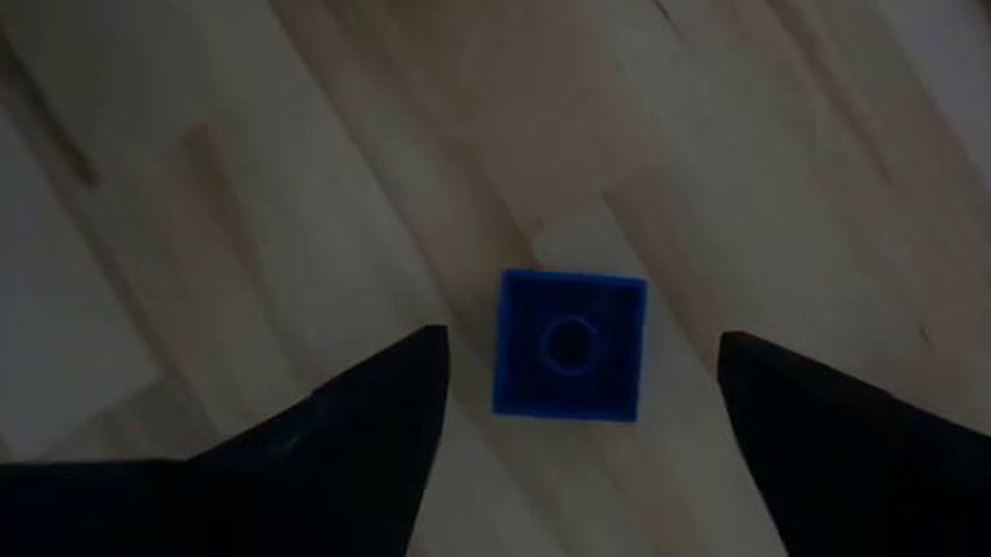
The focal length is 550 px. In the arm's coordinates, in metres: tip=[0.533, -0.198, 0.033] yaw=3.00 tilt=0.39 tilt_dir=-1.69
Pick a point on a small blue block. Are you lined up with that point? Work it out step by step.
Small blue block: pixel (570, 345)
Going straight down, the gripper lands at: (586, 341)
Offset right in the image ≈ -0.004 m
Offset up in the image ≈ -0.001 m
Image right, in the arm's axes = (cos(yaw), sin(yaw)) = (cos(3.00), sin(3.00)) = (-0.990, 0.141)
Image up, in the arm's axes = (-sin(yaw), cos(yaw)) = (-0.141, -0.990)
Move = offset right × image right + offset up × image up = -0.004 × (-0.990, 0.141) + (-0.001) × (-0.141, -0.990) = (0.004, 0.000) m
New position = tip + move = (0.533, -0.198) + (0.004, 0.000) = (0.537, -0.198) m
Length of the move = √(0.004² + 0.000²) = 0.004 m
Lined up (within 0.02 m)? 0.004 < 0.02, so yes
